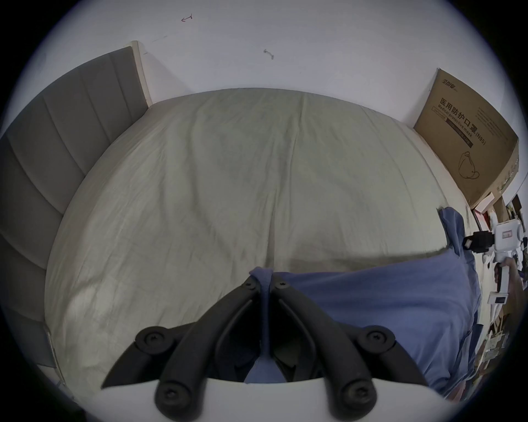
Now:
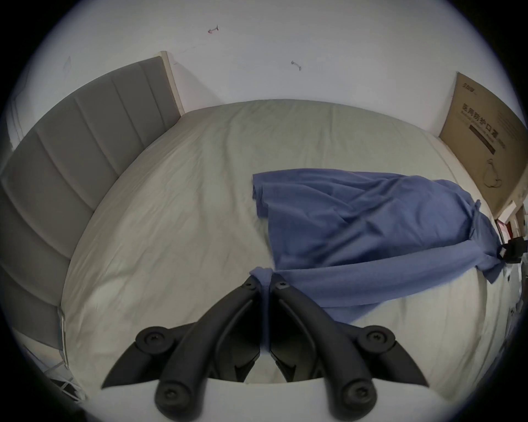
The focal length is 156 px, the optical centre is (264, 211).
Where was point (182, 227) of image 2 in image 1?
[144, 226]
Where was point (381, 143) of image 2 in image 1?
[353, 132]
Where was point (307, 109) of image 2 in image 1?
[277, 98]
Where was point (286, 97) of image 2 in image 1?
[257, 86]
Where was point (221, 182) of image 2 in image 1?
[183, 175]
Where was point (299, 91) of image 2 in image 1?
[270, 80]
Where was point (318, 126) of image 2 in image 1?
[287, 114]
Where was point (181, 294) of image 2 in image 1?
[148, 298]
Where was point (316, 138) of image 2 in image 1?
[285, 126]
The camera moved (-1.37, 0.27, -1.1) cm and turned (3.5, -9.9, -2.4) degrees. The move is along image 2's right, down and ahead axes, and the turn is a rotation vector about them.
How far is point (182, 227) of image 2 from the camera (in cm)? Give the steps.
In image 1: (144, 226)
Lens distortion: too large to triangulate
Estimated depth: about 21.6 cm
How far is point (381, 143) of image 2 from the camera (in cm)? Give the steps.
In image 1: (353, 132)
Lens distortion: too large to triangulate
Estimated depth: about 32.4 cm
